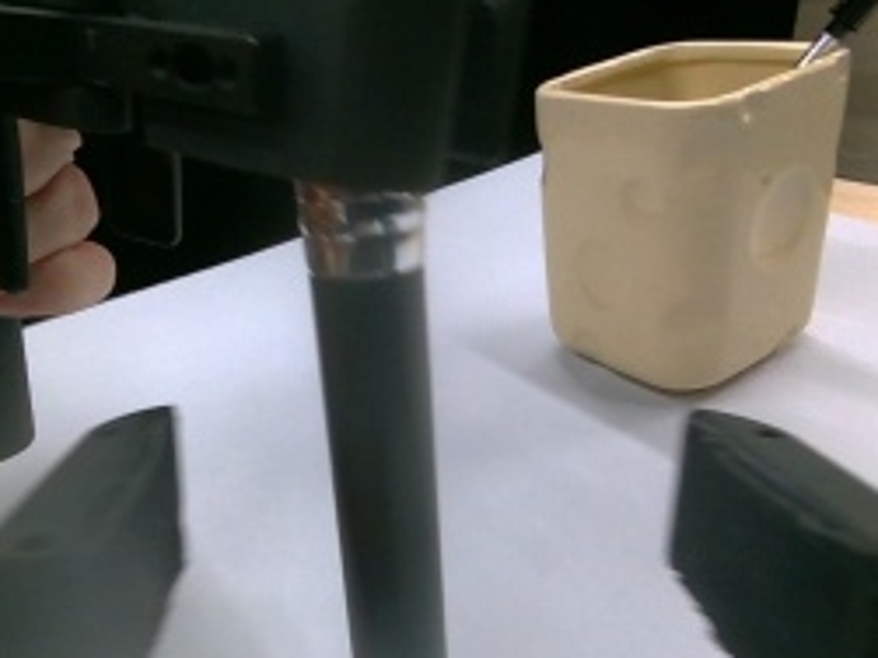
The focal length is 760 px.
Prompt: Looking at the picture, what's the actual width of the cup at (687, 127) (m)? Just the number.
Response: 0.096

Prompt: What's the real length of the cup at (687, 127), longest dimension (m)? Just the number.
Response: 0.136

